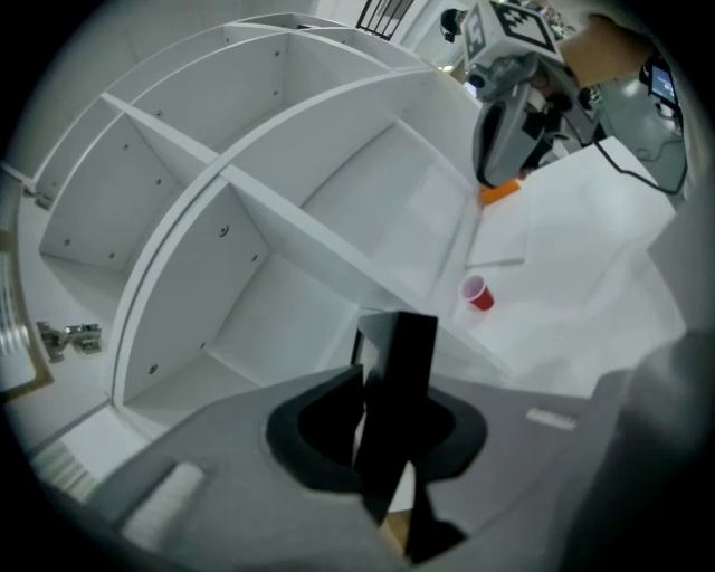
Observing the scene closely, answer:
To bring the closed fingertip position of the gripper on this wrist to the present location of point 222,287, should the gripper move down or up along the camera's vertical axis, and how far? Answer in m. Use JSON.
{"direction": "up", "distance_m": 0.049}

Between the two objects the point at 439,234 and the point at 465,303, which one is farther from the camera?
the point at 439,234

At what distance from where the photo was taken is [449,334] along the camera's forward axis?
7.17 inches

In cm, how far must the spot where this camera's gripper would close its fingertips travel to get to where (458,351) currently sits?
20.6

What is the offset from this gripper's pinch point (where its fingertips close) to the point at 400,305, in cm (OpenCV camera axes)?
(3.4, -3.1, 7.2)

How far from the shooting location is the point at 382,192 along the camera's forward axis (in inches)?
17.69

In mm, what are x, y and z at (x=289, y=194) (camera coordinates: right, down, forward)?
(-132, -165, 274)

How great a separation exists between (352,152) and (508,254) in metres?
0.514

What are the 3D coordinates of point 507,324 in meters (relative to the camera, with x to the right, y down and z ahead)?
(0.320, 0.087, 0.299)

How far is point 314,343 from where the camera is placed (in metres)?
0.344

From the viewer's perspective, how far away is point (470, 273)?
0.485 meters

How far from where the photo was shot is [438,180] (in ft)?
1.766

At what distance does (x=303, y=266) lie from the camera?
299 mm

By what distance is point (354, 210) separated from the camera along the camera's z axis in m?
0.416

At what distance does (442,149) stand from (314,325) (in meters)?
0.789

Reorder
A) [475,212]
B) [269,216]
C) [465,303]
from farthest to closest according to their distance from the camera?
[475,212] → [465,303] → [269,216]

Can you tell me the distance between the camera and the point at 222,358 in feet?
0.885

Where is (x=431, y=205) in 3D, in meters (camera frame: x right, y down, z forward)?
(0.233, -0.268, 0.512)

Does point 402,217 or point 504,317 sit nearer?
point 504,317

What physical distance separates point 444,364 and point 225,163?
518 mm

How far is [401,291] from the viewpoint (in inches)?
6.24

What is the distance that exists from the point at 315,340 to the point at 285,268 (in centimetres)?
16.5

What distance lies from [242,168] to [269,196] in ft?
0.189

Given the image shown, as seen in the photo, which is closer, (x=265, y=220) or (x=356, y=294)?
(x=265, y=220)

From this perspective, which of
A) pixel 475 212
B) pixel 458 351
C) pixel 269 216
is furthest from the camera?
pixel 475 212

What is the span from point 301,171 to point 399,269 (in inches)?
12.97

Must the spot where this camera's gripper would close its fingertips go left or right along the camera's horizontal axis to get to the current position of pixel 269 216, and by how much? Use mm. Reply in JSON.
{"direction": "left", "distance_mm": 96}
